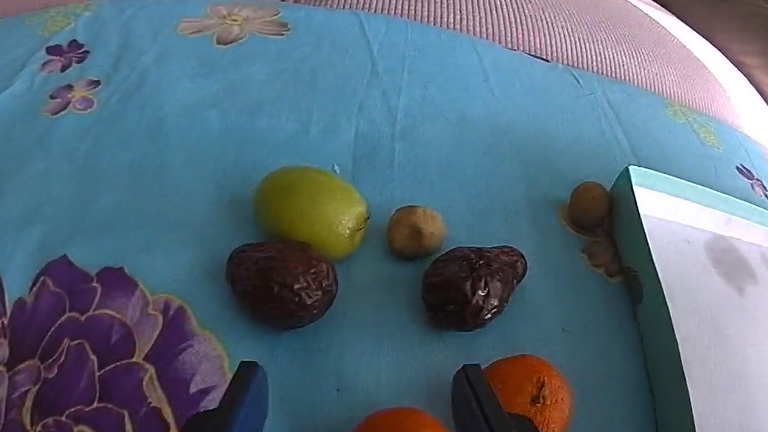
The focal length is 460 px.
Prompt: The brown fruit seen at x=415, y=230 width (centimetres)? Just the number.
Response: 2.6

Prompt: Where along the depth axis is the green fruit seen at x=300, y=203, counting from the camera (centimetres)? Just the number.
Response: 17.8

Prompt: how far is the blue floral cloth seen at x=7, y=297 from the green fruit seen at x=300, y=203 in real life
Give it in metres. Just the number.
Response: 0.136

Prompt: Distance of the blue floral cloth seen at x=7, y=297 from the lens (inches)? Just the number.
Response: 6.1

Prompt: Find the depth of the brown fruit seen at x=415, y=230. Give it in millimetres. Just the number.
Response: 192

